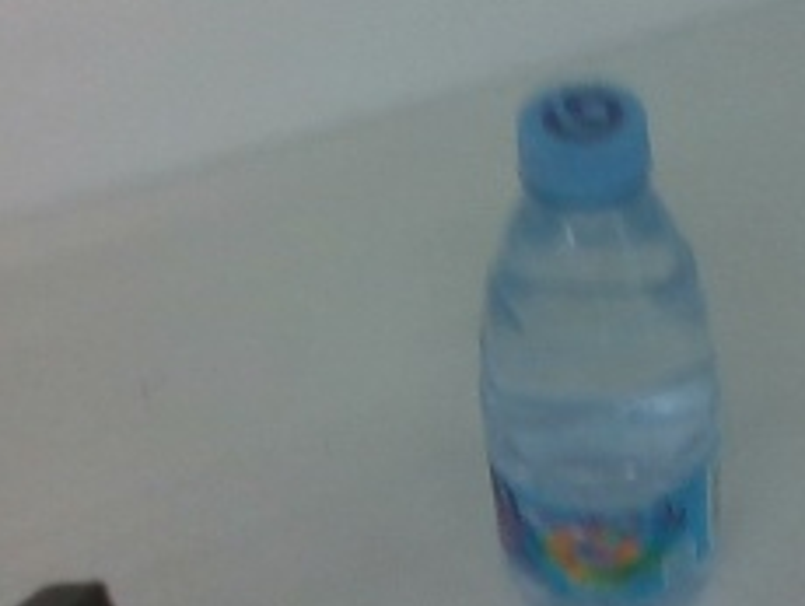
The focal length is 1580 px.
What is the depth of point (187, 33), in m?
0.638
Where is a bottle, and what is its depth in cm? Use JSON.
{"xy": [600, 387], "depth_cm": 41.5}
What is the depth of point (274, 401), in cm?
55.4
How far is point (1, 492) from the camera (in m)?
0.528
